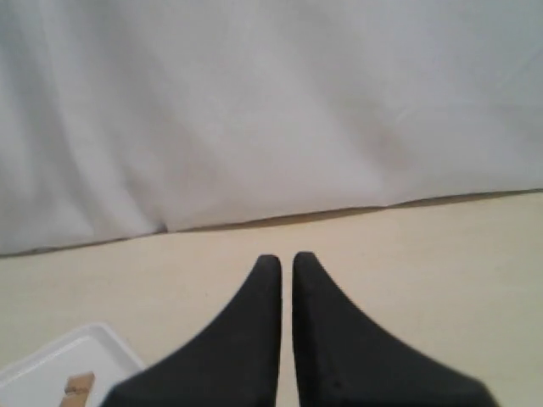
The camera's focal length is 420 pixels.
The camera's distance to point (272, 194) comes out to 67.5 cm.
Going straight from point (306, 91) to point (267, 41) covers 8.8 cm.
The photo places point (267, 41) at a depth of 58.0 cm.
